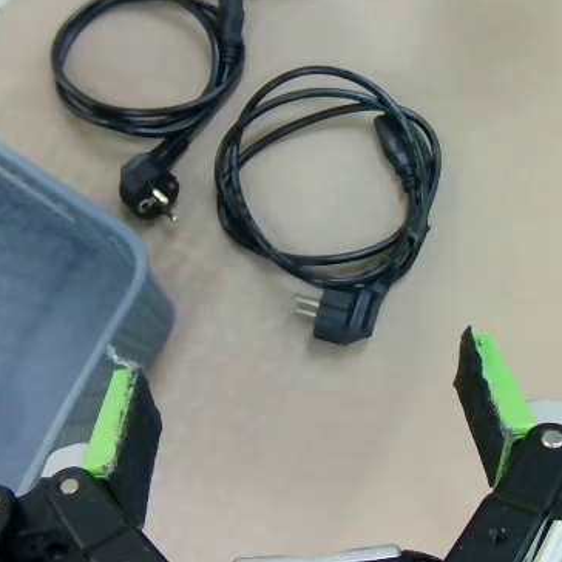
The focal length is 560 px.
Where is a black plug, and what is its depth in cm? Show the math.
Pixel: (343, 314)
Opposite edges: (341, 289), (348, 342)
Size in pixels = sqrt((348 - 341)**2 + (342 - 289)**2) = 53 px
True size ~ 3.3 cm
Depth = focal length * true size / size in pixels = 560 * 3.3 / 53 = 34.9 cm
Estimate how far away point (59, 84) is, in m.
0.395
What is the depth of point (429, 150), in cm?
39.6
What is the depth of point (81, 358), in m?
0.348
